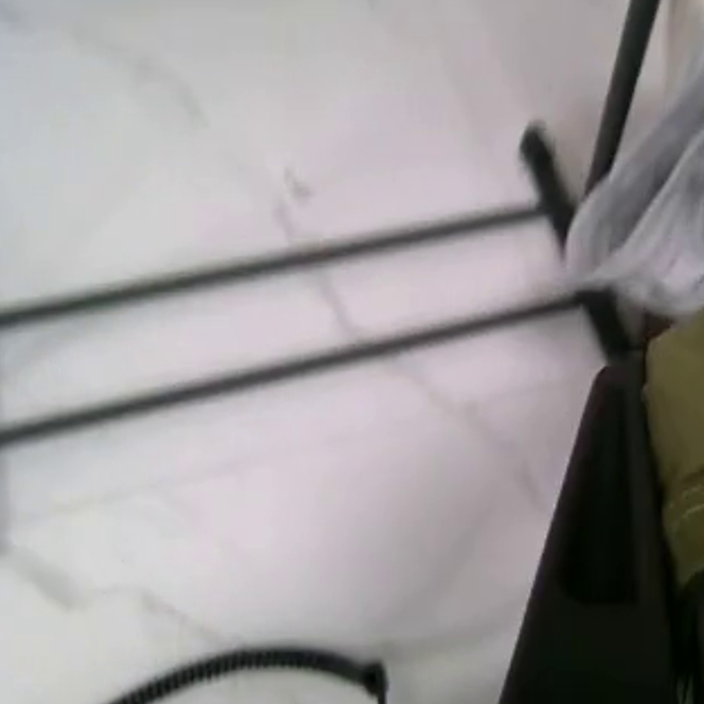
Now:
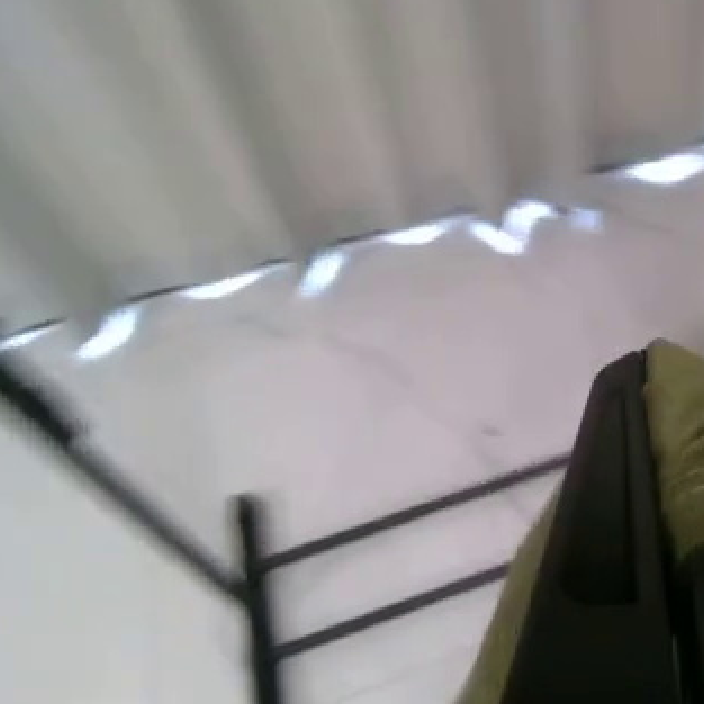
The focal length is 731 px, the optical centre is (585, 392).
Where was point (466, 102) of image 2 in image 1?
out of view
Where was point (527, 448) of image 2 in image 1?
[348, 221]
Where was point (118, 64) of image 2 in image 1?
out of view
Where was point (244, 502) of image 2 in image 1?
out of view
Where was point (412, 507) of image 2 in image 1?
[181, 276]
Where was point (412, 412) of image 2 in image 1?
[197, 153]
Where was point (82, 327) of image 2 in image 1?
out of view
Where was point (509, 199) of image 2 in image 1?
out of view
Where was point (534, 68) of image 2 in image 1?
out of view
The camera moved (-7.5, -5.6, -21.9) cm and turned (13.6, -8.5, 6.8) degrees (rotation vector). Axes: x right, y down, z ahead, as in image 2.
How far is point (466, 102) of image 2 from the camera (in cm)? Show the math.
In image 1: out of view, so can't triangulate
Depth by eye: about 129.4 cm
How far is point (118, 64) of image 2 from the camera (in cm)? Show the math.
In image 1: out of view, so can't triangulate
Depth by eye: about 109.9 cm
